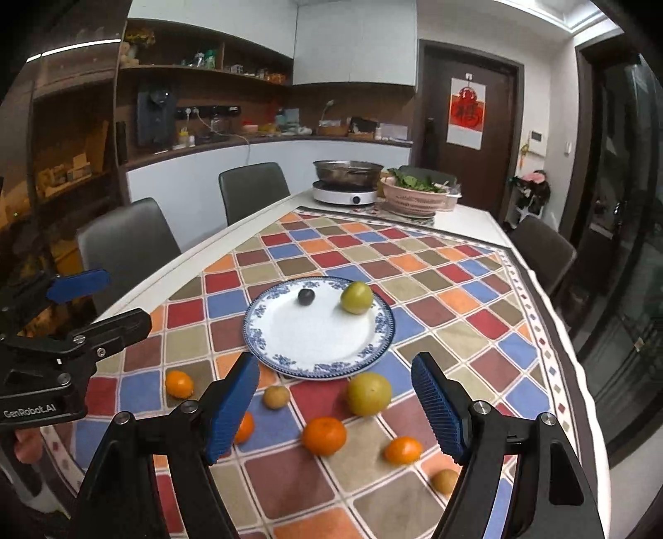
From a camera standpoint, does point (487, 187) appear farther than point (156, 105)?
Yes

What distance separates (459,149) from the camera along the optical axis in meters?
1.918

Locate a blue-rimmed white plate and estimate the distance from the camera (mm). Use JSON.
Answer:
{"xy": [290, 365], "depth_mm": 293}

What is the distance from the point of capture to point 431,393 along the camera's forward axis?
9.1cm

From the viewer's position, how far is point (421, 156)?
205.4 centimetres

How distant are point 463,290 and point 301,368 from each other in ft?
1.172

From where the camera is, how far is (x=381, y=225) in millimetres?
741

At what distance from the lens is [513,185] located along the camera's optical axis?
5.651ft

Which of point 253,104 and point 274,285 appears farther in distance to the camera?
point 253,104

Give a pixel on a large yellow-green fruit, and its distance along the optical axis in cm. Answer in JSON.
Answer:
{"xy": [369, 393], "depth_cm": 23.1}

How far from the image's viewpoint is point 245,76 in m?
1.262

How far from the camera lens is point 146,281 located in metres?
0.440

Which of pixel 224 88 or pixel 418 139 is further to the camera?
pixel 418 139

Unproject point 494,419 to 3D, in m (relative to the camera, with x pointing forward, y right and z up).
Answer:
(0.065, 0.053, -0.045)

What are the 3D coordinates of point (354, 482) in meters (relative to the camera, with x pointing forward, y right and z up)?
(0.186, 0.018, -0.184)

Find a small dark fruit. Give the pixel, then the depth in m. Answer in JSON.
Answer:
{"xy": [306, 296], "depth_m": 0.397}

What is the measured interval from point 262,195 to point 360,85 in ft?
4.786

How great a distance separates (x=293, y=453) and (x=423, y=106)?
2484mm

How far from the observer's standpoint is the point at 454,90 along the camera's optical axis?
162.9cm

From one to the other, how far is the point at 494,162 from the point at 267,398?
257.1 cm

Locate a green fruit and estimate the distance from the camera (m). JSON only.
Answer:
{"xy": [356, 297], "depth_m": 0.370}
